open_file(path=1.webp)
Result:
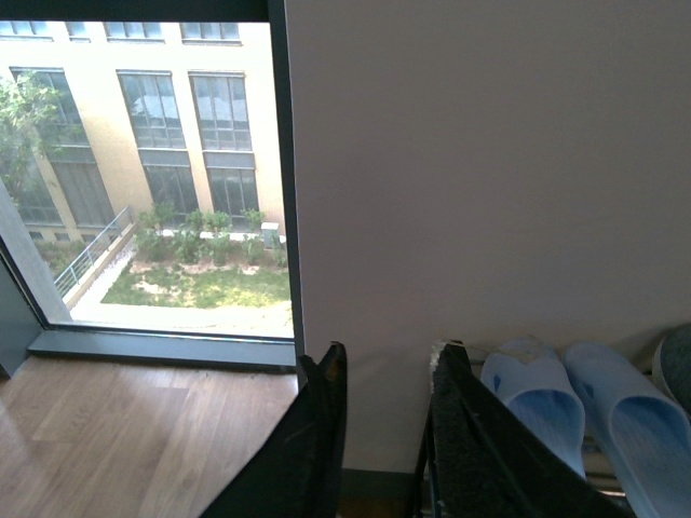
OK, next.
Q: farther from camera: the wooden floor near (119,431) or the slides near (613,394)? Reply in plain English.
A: Of the wooden floor near (119,431) and the slides near (613,394), the one farther from the camera is the wooden floor.
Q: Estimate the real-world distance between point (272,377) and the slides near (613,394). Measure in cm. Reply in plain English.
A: From point (272,377) to the slides near (613,394) it is 83.7 cm.
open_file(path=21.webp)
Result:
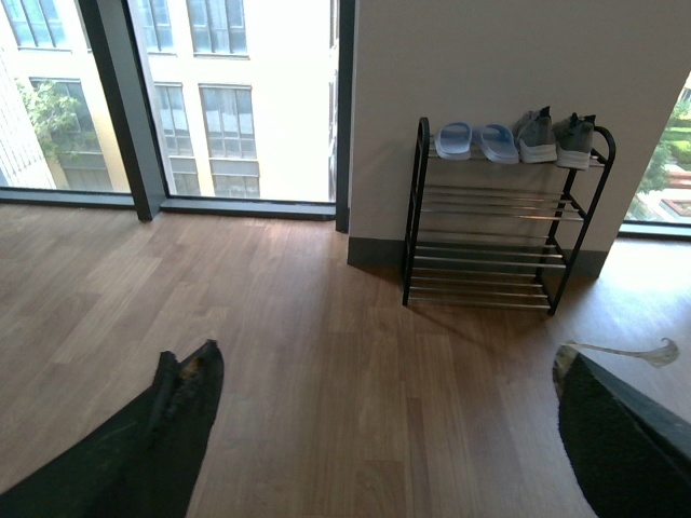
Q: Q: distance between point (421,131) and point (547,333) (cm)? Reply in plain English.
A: The distance of point (421,131) from point (547,333) is about 64.2 cm.
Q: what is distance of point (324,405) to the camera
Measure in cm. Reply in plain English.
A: Relative to the camera, point (324,405) sits at a depth of 95.4 cm.
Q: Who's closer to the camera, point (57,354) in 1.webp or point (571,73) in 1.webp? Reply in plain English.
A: Between point (571,73) in 1.webp and point (57,354) in 1.webp, the nearer to the camera turns out to be point (571,73) in 1.webp.
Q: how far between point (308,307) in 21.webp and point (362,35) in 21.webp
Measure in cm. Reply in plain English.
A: The segment joining point (308,307) in 21.webp and point (362,35) in 21.webp has a length of 73.3 cm.
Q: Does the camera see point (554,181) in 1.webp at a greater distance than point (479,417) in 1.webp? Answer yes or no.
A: Yes
